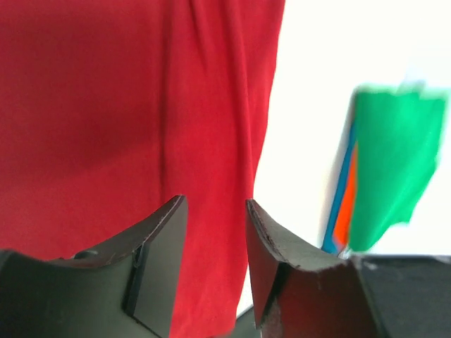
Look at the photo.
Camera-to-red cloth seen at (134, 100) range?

Roughly 185 millimeters.

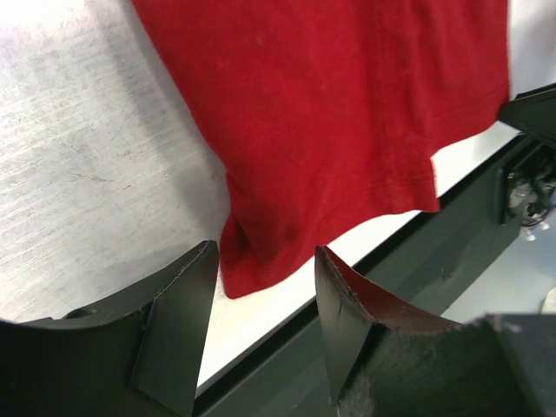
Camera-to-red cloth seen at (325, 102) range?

Roughly 161 millimeters.

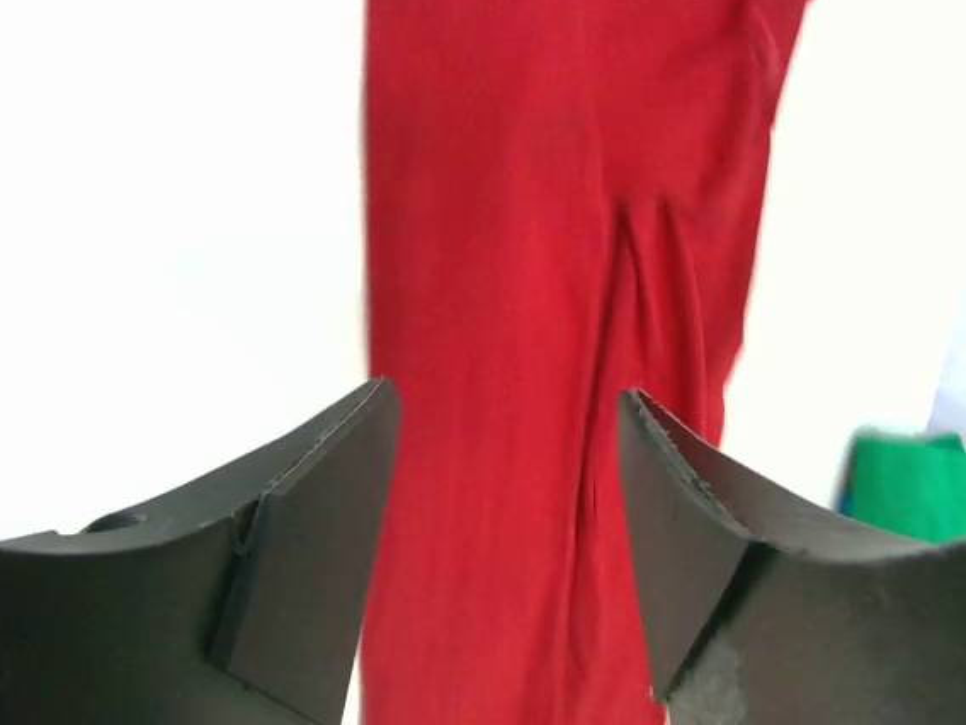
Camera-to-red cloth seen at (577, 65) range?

Roughly 265 millimeters.

